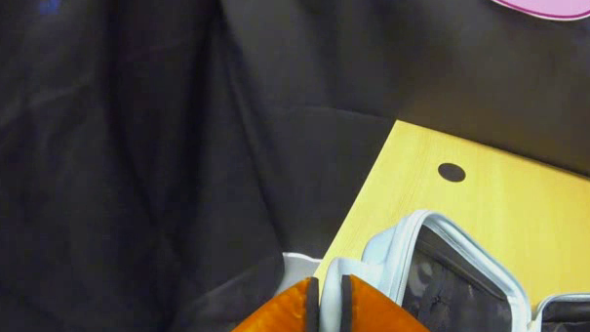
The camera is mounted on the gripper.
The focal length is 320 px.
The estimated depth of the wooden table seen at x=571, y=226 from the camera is 0.365 m.
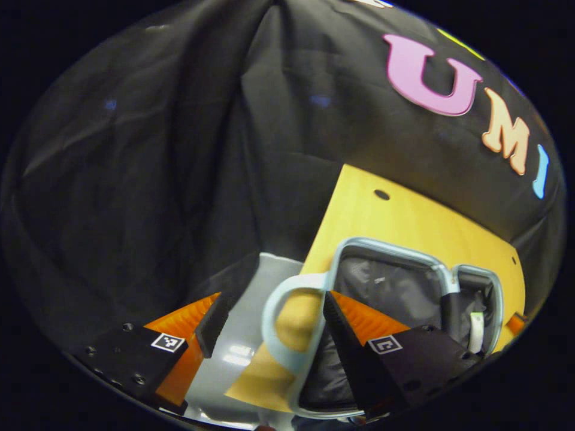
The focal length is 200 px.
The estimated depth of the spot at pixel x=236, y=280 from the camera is 0.839 m.
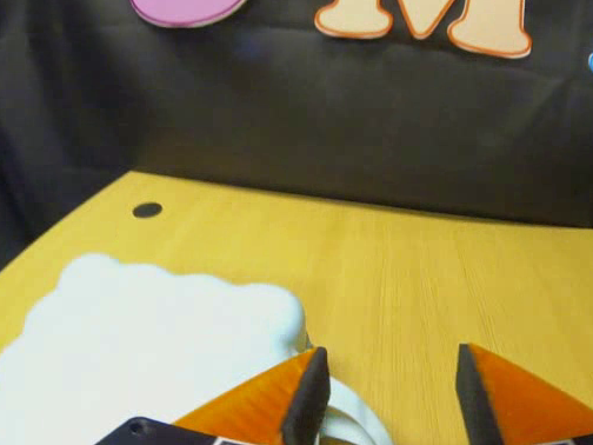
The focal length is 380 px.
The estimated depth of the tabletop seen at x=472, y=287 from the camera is 0.449 m.
